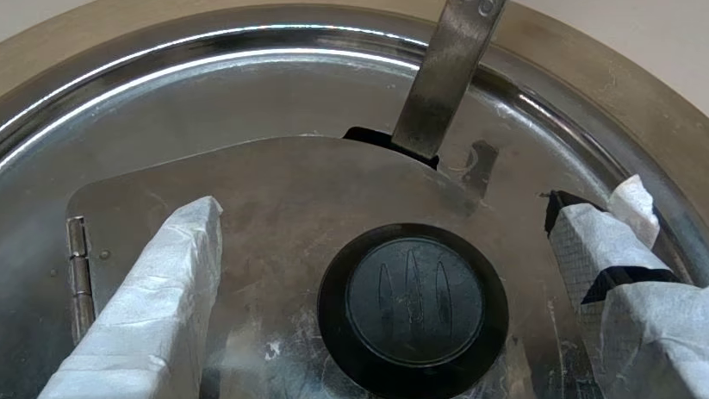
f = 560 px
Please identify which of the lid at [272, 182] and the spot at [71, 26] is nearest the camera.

The lid at [272, 182] is the nearer one.

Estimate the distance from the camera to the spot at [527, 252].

Approximately 0.109 meters.

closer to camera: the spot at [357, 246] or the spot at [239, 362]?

The spot at [239, 362], it seems.

